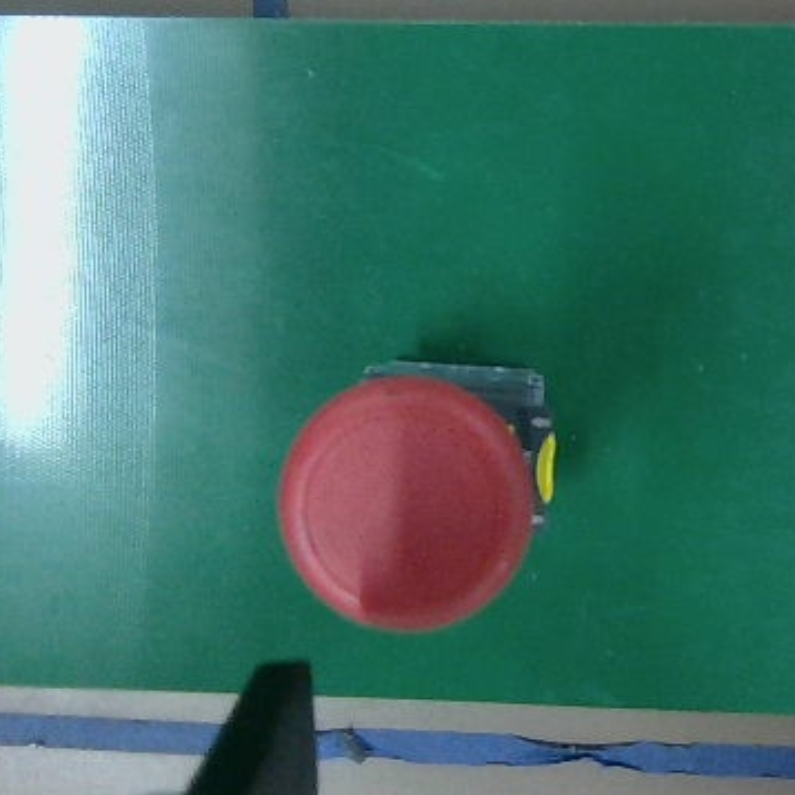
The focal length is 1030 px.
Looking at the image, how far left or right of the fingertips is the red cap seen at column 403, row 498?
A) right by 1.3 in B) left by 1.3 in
B)

